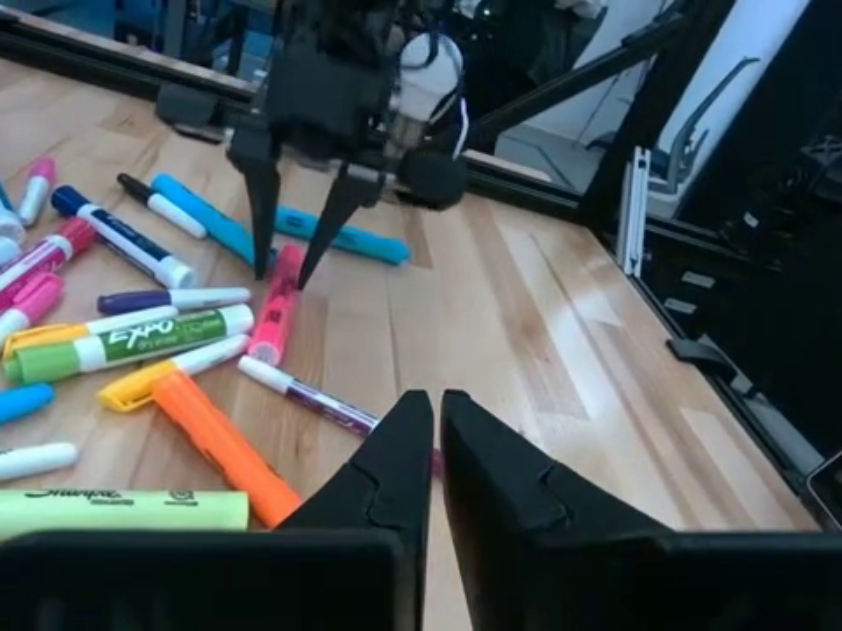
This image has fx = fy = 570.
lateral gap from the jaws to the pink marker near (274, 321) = 0.075 m to the left
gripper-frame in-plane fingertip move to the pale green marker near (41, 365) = 0.162 m to the left, 0.048 m down
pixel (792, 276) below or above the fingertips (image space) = above
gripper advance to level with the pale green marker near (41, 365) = 0.129 m
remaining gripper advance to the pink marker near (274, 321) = 0.211 m
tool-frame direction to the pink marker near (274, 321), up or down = down
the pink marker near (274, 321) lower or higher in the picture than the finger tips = higher
